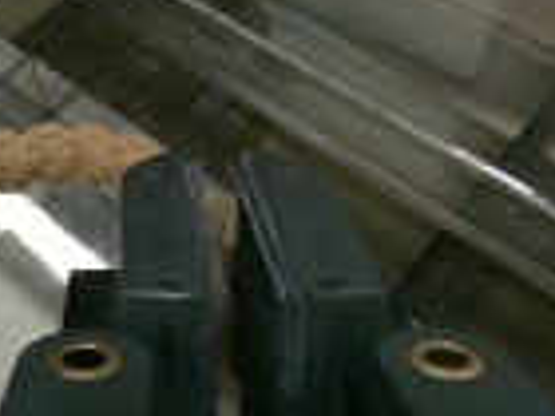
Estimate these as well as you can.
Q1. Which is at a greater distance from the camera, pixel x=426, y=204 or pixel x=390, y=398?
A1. Pixel x=426, y=204

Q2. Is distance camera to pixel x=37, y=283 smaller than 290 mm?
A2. Yes

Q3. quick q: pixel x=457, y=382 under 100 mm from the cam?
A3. Yes

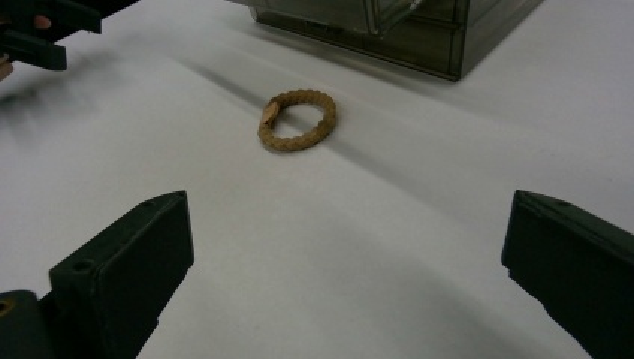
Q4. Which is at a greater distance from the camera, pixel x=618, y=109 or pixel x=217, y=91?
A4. Pixel x=217, y=91

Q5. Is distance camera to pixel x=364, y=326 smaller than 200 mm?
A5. Yes

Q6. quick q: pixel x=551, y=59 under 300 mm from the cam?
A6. Yes

